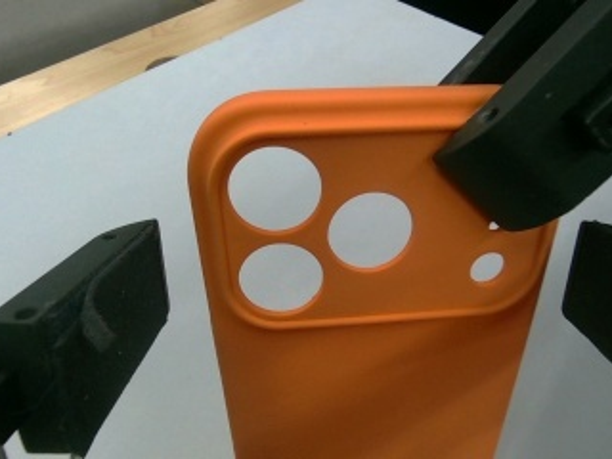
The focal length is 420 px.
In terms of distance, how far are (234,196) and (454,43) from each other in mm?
292

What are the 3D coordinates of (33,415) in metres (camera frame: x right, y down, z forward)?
(-0.045, 0.031, 0.070)

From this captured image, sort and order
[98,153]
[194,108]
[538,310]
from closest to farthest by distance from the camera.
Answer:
[538,310], [98,153], [194,108]

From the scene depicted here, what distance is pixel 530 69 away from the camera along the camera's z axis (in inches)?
2.18

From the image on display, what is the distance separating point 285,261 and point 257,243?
18.1 cm

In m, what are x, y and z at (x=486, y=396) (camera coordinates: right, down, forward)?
(0.039, 0.036, 0.088)

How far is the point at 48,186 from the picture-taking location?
28.1 centimetres

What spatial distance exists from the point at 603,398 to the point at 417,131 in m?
0.209

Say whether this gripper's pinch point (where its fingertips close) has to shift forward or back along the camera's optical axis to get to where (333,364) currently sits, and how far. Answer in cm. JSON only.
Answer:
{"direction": "back", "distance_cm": 3.1}

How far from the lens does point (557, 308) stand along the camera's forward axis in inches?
9.09

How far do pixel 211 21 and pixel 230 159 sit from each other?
461 mm

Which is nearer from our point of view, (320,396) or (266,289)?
(320,396)

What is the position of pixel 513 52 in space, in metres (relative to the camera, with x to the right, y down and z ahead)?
(0.035, -0.030, 0.069)

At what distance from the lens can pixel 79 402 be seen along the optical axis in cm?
7.3

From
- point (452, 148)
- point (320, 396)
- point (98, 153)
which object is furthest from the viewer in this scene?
point (98, 153)

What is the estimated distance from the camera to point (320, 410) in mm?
86

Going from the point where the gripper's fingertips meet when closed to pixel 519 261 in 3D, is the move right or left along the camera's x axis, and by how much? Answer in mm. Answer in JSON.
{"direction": "right", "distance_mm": 24}

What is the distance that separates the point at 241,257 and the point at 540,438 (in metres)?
0.194

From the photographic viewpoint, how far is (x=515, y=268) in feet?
0.240

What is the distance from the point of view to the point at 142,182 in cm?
28.5

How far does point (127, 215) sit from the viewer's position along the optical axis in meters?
0.268

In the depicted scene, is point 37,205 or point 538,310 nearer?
point 538,310

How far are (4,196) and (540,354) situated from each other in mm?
338

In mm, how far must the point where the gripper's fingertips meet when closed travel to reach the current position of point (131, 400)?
152

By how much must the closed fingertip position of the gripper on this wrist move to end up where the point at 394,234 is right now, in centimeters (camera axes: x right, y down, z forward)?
(4.3, 0.1, 15.2)

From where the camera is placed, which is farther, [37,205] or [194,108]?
[194,108]

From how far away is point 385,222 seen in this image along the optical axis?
0.268m
